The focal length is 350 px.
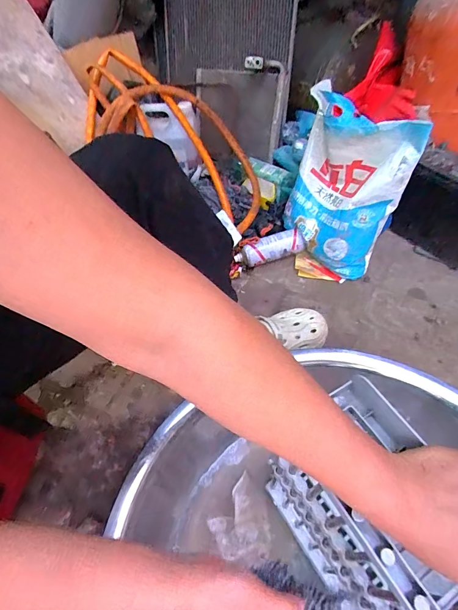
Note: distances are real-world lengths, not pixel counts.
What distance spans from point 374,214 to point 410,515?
661 millimetres

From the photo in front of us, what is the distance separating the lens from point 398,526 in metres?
0.26

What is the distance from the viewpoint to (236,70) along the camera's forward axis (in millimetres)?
1042

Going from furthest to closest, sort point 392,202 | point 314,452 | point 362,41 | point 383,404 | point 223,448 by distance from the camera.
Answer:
1. point 362,41
2. point 392,202
3. point 223,448
4. point 383,404
5. point 314,452

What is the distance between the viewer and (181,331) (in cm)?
19.3

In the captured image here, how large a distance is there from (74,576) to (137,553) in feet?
0.18

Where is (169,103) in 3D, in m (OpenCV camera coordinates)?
(-0.161, -0.546, 0.938)

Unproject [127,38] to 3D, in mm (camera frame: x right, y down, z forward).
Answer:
(-289, -758, 984)

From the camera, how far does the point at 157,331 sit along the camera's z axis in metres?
0.19

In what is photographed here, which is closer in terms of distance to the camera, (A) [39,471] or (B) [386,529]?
(B) [386,529]

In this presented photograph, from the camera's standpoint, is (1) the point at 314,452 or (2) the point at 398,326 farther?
(2) the point at 398,326

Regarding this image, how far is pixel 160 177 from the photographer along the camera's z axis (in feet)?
1.51

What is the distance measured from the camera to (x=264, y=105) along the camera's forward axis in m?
1.07

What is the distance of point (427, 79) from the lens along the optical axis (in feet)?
2.83

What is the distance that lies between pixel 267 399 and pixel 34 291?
5.51 inches

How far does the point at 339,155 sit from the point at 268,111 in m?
0.43

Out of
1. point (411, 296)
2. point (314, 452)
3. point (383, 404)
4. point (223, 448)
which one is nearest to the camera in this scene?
point (314, 452)

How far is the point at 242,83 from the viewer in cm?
103.6

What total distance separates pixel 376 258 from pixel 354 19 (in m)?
0.79

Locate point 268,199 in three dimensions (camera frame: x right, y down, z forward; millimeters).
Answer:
(112, -299, 983)

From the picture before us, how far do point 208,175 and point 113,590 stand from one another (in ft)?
2.85

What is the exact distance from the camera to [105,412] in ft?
2.31

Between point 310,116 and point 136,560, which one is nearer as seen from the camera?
point 136,560
